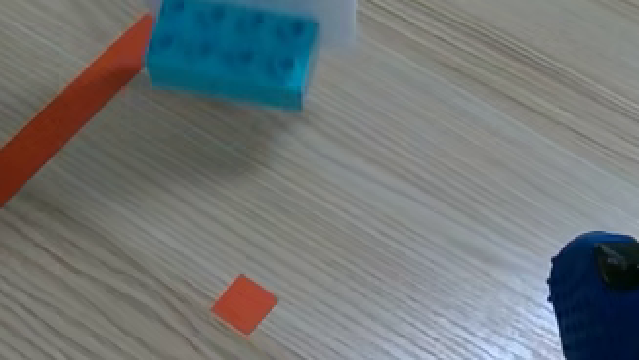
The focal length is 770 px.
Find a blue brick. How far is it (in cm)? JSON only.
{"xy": [212, 47], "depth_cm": 29.8}
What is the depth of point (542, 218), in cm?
34.2
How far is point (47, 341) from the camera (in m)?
0.290
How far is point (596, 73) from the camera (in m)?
0.385
